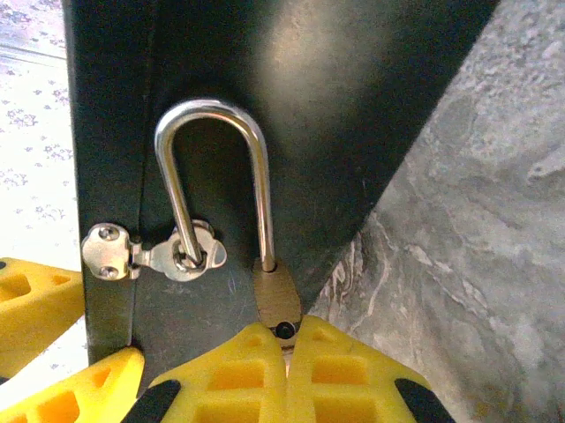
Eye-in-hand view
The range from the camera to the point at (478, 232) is 0.08 m.
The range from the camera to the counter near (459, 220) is 0.08 m.
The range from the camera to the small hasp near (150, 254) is 0.09 m.
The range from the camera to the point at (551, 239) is 0.06 m.
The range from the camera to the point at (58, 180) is 0.64 m.
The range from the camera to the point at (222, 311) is 0.13 m.
